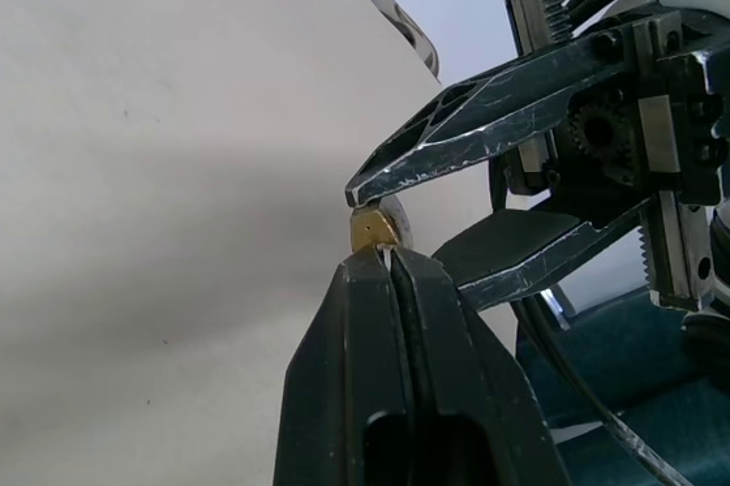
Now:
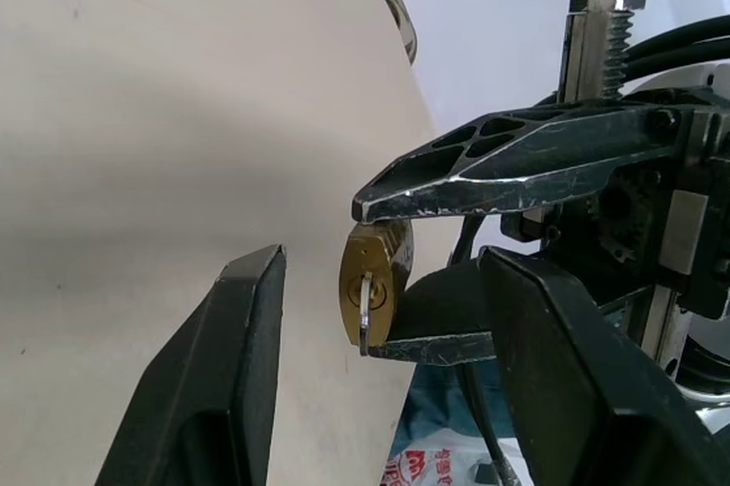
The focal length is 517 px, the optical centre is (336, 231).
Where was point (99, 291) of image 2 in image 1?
[198, 339]
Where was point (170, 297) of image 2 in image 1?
[261, 334]
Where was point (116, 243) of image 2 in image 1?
[203, 295]
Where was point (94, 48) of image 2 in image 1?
[147, 137]
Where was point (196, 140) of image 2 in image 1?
[250, 192]
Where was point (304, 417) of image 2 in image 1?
hidden
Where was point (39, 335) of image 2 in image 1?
[158, 386]
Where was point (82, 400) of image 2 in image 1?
[206, 437]
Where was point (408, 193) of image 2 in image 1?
moved
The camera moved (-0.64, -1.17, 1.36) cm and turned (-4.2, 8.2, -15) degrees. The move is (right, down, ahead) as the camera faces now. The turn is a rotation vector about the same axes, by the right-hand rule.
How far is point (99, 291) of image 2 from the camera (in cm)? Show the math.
In image 1: (198, 339)
Lens distortion: small
With the camera's turn undone = (198, 339) rotated by (4.2, -8.2, 15) degrees = (98, 254)
Shift in y = 254 − 291 = -37 px
Pixels from centre = 254 − 231 = 23 px
Depth = (focal length × move down − pixels from centre × move ahead) ÷ shift = (517 × (-1.17) − 23 × 1.36) ÷ (-37) = (-604.89 − 31.28) ÷ (-37) = -636.17 ÷ (-37) = 17.2 cm
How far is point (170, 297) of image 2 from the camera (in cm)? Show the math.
In image 1: (261, 334)
Lens distortion: small
With the camera's turn undone = (261, 334) rotated by (4.2, -8.2, 15) degrees = (165, 265)
Shift in y = 265 − 297 = -32 px
Pixels from centre = 265 − 231 = 34 px
Depth = (focal length × move down − pixels from centre × move ahead) ÷ shift = (517 × (-1.17) − 34 × 1.36) ÷ (-32) = (-604.89 − 46.24) ÷ (-32) = -651.13 ÷ (-32) = 20.3 cm
